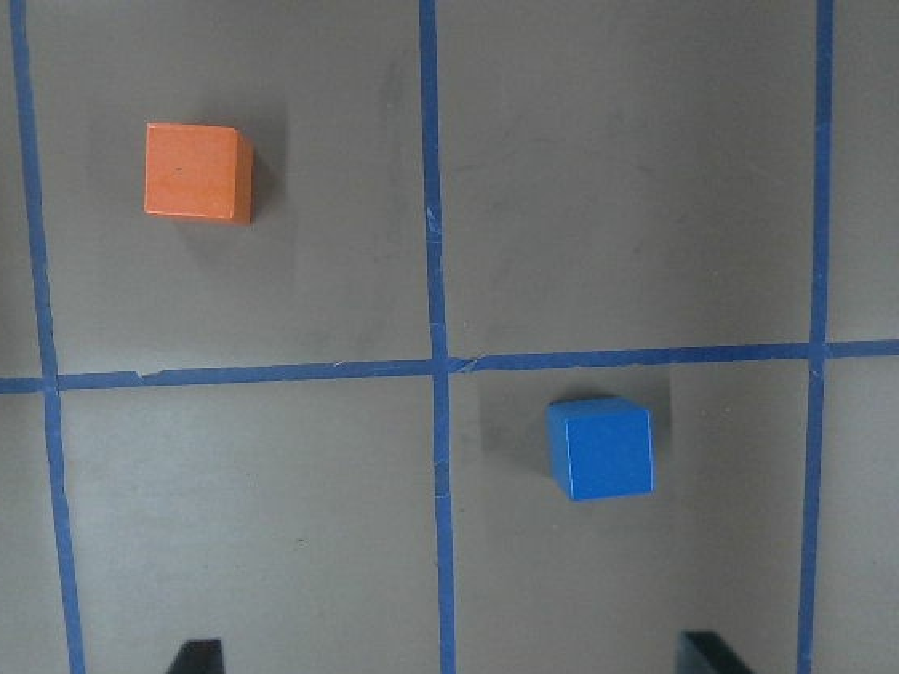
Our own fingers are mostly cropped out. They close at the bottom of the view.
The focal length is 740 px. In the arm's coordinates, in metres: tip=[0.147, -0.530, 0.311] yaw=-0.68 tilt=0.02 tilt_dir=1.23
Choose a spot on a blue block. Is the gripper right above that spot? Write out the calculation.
Blue block: pixel (602, 449)
Where the gripper would land: (415, 440)
Offset right in the image ≈ 0.105 m
Offset up in the image ≈ 0.001 m
Image right, in the arm's axes = (cos(yaw), sin(yaw)) = (cos(-0.68), sin(-0.68)) = (0.778, -0.629)
Image up, in the arm's axes = (-sin(yaw), cos(yaw)) = (0.629, 0.778)
Move = offset right × image right + offset up × image up = 0.105 × (0.778, -0.629) + 0.001 × (0.629, 0.778) = (0.082, -0.065) m
Goal = tip + move = (0.147, -0.530) + (0.082, -0.065) = (0.229, -0.595) m
Length of the move = √(0.082² + (-0.065)²) = 0.105 m
Lined up (within 0.02 m)? 0.105 ≥ 0.02, so no
